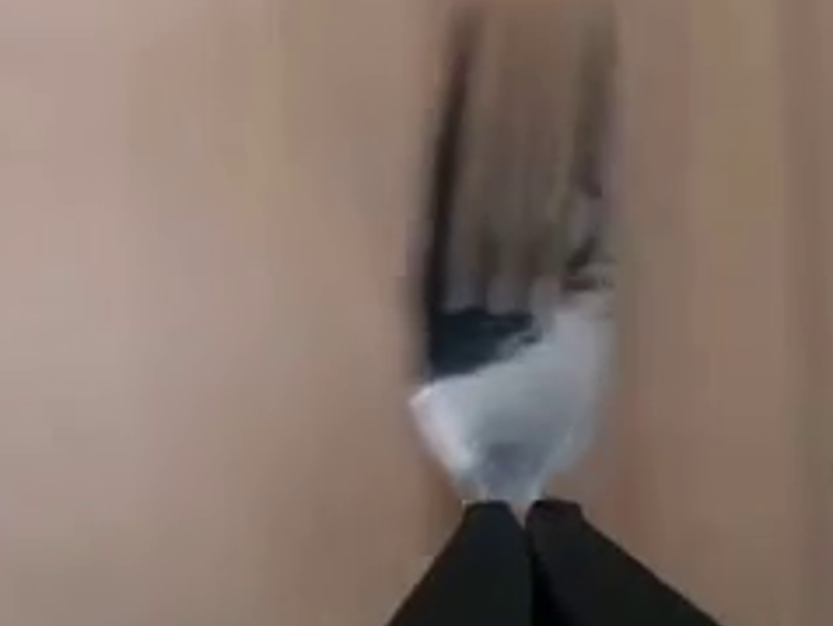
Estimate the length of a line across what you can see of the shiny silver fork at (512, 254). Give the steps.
Physical span ≈ 2.4 cm
Edge pixels: (421, 250), (610, 259)
Span in the image = sqrt((610 - 421)^2 + (259 - 250)^2) = 189 px
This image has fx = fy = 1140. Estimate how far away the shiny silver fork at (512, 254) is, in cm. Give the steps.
Depth = focal length * physical span / span in the image = 1140 * 2.4 / 189 = 14.5 cm
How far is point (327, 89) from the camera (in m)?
0.144
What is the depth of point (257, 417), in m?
0.139
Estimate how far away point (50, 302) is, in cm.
13.9
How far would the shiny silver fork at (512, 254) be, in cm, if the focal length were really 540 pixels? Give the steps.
Depth = focal length * physical span / span in the image = 540 * 2.4 / 189 = 6.9 cm
